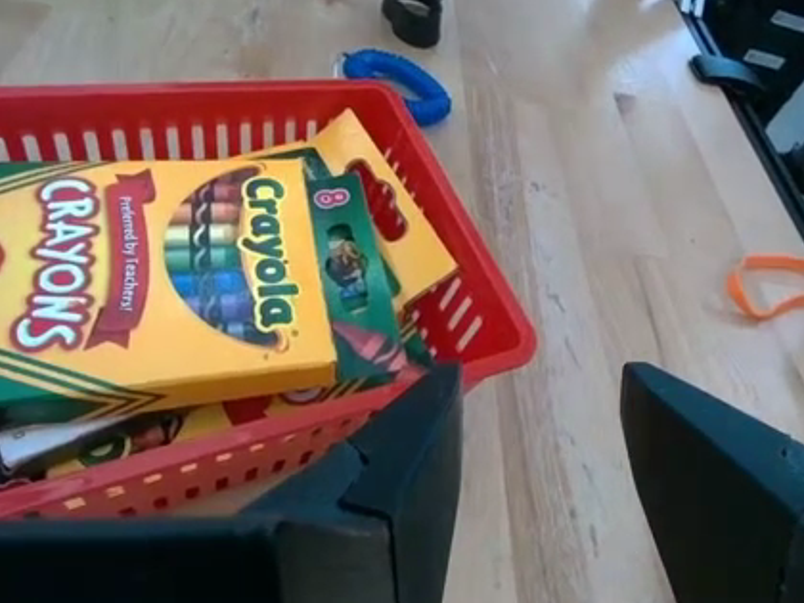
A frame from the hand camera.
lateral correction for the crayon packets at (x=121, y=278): left
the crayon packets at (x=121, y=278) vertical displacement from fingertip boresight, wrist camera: up by 6 millimeters
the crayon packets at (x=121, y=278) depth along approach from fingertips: 37 millimeters
